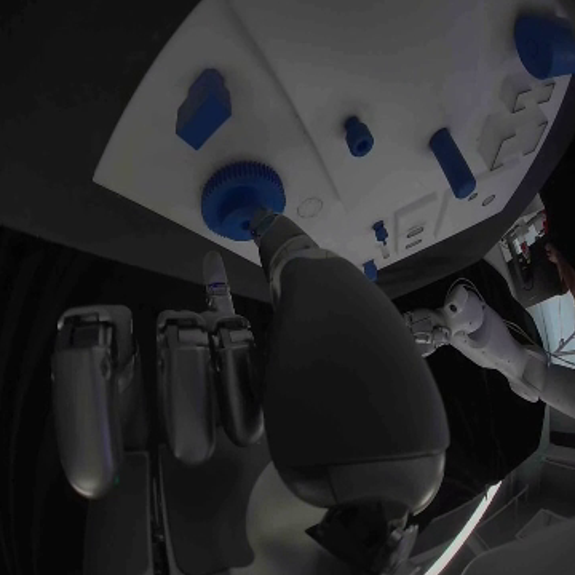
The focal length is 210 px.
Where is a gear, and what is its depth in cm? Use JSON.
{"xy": [241, 198], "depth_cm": 13.2}
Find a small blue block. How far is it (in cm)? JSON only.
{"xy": [203, 104], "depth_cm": 6.8}
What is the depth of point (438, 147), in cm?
10.2
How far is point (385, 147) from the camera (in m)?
0.113
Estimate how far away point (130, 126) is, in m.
0.086
